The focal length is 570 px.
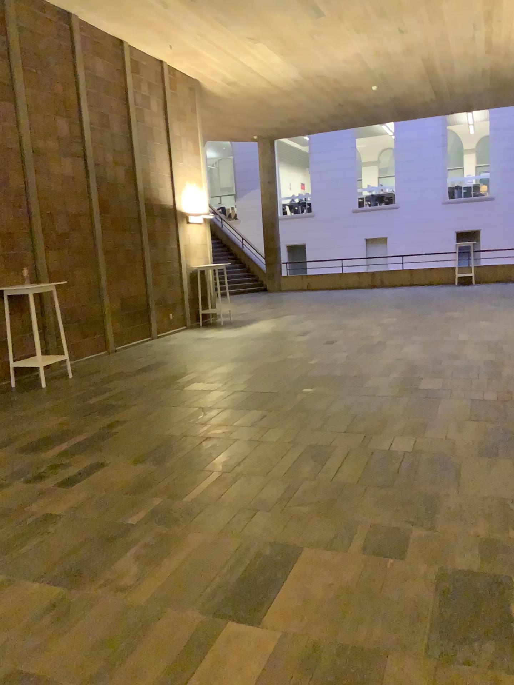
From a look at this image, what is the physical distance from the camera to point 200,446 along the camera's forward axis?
416 cm

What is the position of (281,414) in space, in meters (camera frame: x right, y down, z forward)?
(0.21, 0.67, 4.79)

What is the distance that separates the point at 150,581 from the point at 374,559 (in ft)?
3.29

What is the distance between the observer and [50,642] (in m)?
2.14

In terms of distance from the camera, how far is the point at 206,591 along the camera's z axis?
2396mm

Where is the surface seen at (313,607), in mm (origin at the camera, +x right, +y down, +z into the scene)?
(226, 1075, 2244)

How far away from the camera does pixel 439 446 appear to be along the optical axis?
3.83 metres

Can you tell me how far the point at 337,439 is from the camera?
163 inches

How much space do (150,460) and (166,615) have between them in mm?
1765

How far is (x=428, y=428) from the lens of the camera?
4.21 m

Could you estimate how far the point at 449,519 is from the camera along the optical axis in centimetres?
286

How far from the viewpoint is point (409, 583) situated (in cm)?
236

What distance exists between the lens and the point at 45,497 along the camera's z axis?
3441 millimetres

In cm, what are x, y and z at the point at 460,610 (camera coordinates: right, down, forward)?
(78, 105, 218)

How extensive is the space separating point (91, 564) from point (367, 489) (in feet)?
5.08

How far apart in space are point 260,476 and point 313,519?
2.16 ft
